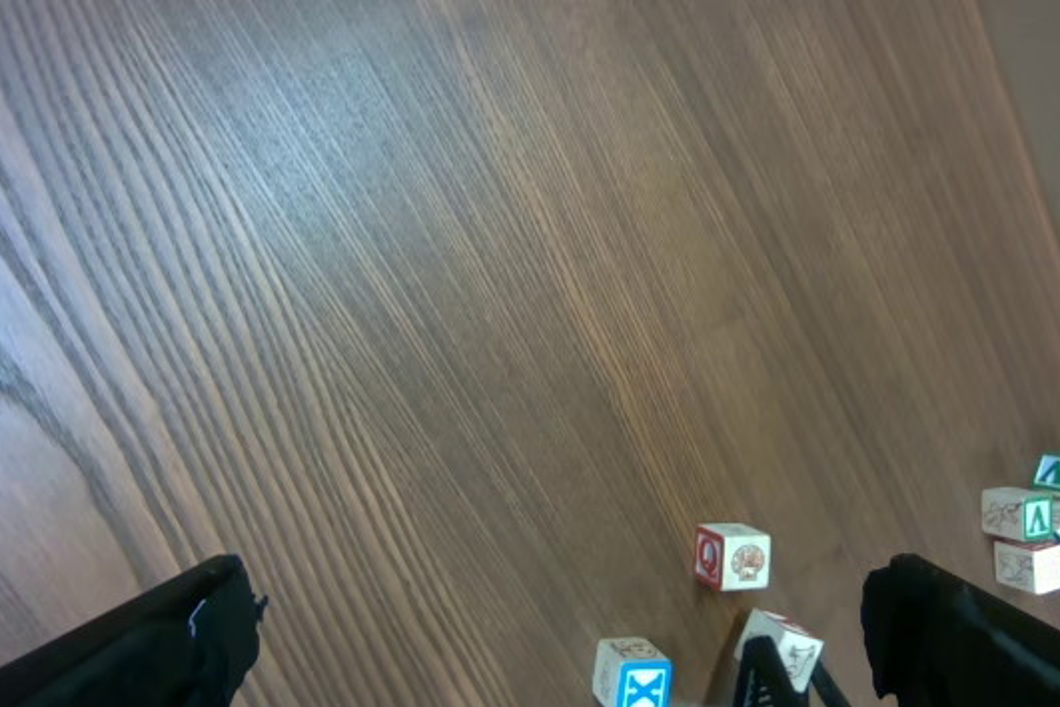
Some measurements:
the horse cube at pixel (725, 540) aperture needed (mm) ... 39
distant one of the pale cube at pixel (1029, 562), the horse cube at pixel (725, 540) ... pale cube
distance camera to the blue-faced cube at pixel (633, 676) (mm) ... 328
3D dist the blue-faced cube at pixel (633, 676) to the pale cube at pixel (1029, 562) (mm) ... 303
